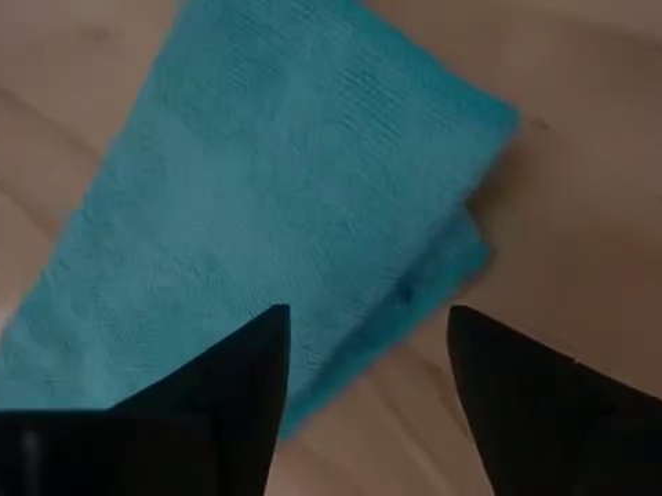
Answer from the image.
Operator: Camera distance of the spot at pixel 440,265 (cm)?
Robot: Roughly 11.7 centimetres
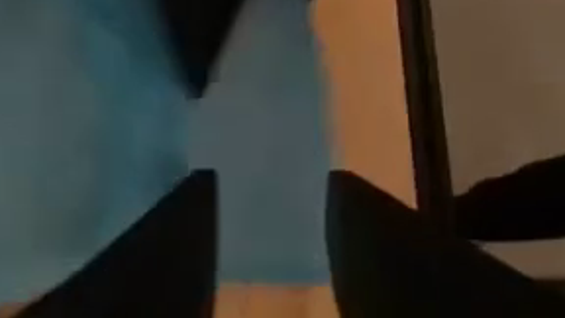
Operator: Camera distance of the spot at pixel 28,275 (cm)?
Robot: Roughly 18.2 centimetres
